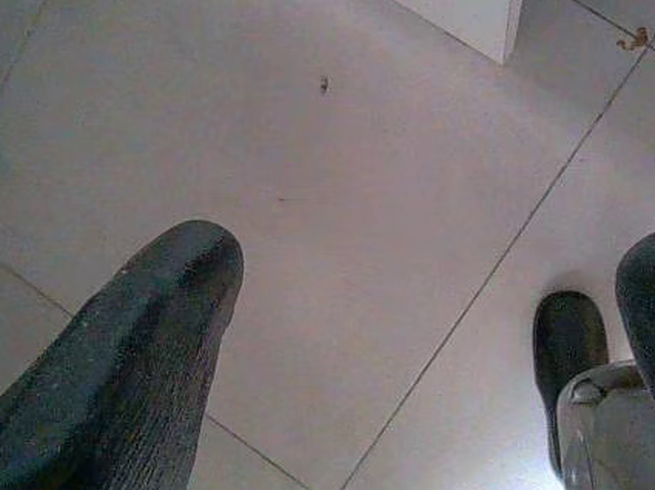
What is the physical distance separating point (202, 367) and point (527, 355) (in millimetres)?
582

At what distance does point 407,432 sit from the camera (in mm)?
657

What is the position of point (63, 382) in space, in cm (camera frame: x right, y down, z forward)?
(-2.6, 1.4, 6.5)

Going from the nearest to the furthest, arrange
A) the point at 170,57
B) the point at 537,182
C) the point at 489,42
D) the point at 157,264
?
the point at 157,264
the point at 489,42
the point at 537,182
the point at 170,57

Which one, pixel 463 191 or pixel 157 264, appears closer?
pixel 157 264

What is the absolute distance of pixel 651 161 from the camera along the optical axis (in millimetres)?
580

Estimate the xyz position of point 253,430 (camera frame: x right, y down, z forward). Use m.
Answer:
(-0.080, 0.203, 0.702)

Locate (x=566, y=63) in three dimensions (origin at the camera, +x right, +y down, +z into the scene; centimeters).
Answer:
(23.3, -17.7, 59.0)

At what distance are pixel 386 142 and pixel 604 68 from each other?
226mm

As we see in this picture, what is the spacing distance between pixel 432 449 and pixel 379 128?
0.34 m

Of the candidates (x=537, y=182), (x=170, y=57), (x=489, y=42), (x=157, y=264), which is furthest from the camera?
(x=170, y=57)

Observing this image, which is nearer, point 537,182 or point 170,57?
point 537,182

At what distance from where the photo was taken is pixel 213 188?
0.70 meters

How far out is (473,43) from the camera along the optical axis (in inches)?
22.87

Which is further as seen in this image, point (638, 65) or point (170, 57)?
point (170, 57)

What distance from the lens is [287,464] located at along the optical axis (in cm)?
69.5

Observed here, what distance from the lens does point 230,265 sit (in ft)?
0.34

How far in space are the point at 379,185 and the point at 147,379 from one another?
58.7 centimetres

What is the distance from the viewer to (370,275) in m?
0.66

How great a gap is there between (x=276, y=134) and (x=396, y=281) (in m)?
0.20

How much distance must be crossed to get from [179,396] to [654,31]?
632mm

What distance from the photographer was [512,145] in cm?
61.0

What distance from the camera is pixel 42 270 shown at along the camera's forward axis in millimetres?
765
